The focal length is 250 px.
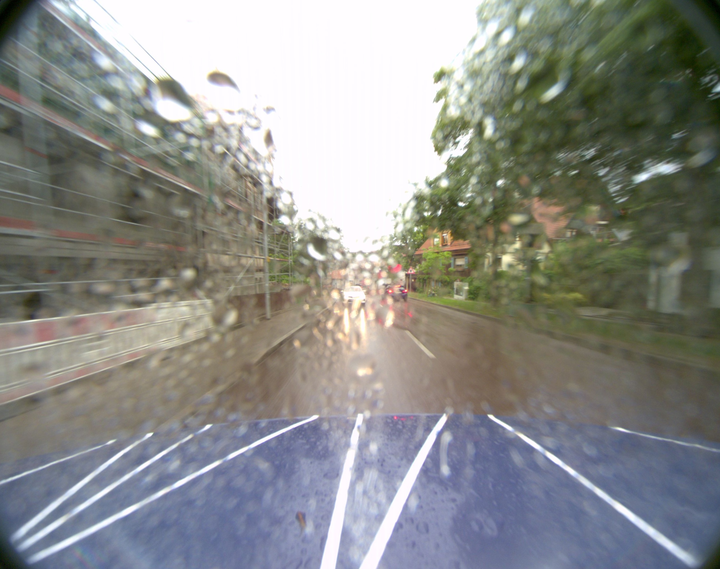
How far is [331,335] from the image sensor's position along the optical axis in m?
8.29

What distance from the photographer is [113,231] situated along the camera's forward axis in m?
7.87

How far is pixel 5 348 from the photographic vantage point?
2.91 metres

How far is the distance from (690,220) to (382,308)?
1237 centimetres

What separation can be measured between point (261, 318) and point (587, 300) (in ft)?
61.2

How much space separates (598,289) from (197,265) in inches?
837

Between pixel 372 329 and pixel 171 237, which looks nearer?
pixel 372 329

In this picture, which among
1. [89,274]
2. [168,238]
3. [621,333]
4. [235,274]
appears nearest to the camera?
[621,333]

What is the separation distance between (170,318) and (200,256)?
18.3 ft

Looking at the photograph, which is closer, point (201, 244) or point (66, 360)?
point (66, 360)

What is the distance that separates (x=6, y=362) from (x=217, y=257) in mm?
9150

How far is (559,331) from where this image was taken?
6.88 m

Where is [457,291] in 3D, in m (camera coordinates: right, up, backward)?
(9.08, -0.42, -23.96)

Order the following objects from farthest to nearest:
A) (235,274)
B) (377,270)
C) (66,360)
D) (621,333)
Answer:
(377,270)
(235,274)
(66,360)
(621,333)

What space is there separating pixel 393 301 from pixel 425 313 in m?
8.24

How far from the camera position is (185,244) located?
1032cm

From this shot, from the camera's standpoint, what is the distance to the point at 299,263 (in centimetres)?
3576

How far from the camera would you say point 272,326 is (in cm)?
947

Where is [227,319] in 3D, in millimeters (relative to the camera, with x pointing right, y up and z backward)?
(-4022, -962, -7563)

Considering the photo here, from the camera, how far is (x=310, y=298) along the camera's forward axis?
782 inches

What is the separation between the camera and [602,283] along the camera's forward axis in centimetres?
1472

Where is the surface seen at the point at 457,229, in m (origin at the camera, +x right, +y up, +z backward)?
(4.65, 2.81, -12.28)

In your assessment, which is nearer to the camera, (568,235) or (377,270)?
(568,235)
